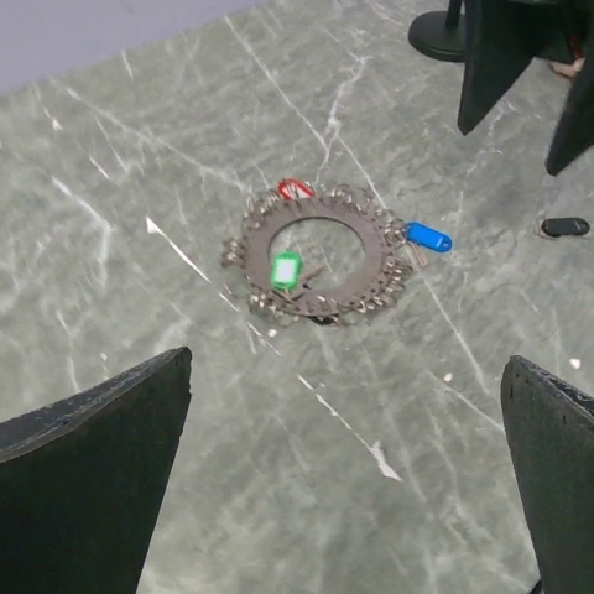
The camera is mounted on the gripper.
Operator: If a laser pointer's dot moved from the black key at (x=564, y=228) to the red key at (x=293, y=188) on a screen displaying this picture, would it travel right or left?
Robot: left
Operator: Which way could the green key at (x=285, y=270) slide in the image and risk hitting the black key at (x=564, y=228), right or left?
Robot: right
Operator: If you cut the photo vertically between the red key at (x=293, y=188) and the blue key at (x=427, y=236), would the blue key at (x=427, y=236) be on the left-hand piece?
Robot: no
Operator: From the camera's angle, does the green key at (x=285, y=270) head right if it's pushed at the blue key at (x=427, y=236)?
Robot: yes
